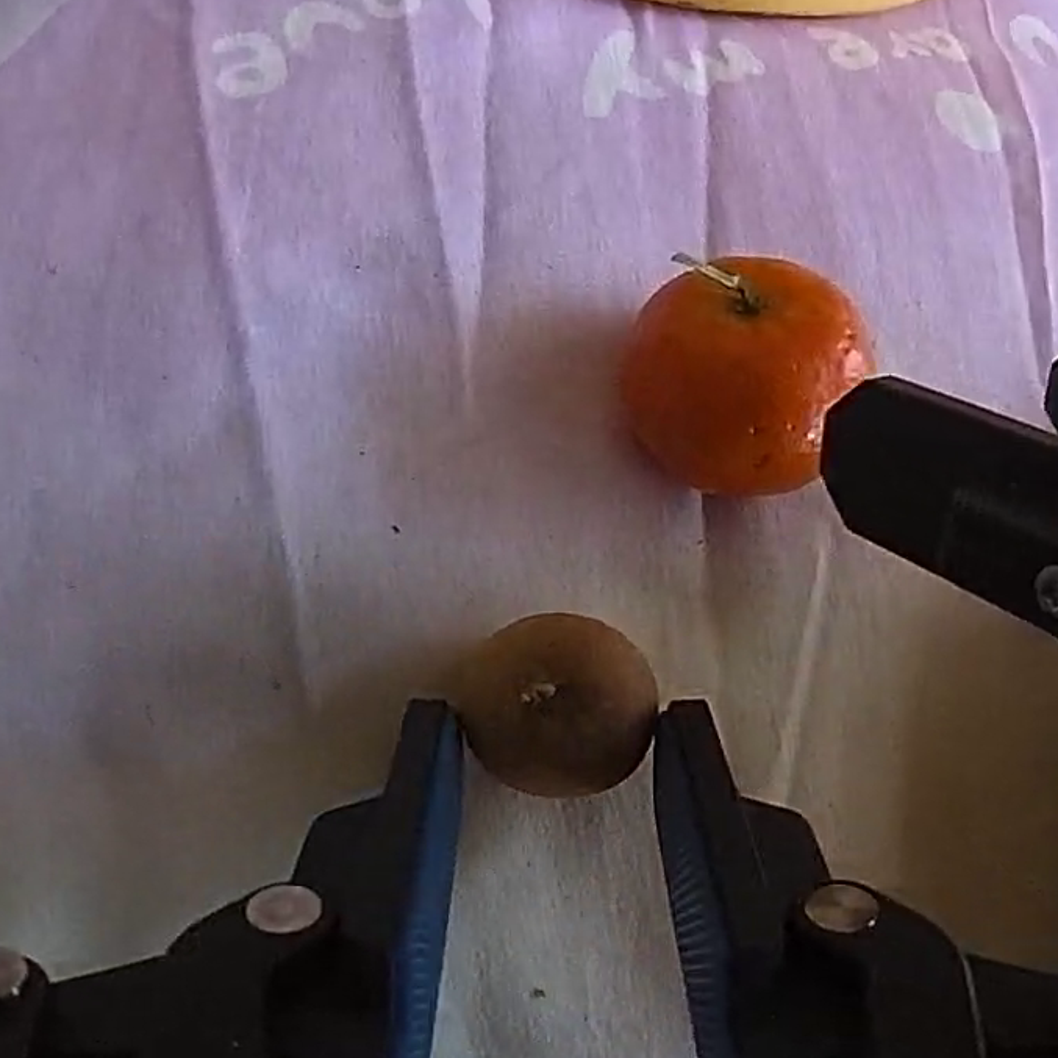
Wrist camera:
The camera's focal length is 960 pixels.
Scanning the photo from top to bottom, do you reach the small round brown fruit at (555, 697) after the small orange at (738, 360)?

Yes

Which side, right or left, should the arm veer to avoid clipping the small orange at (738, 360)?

Left

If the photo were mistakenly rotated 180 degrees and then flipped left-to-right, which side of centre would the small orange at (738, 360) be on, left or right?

Right

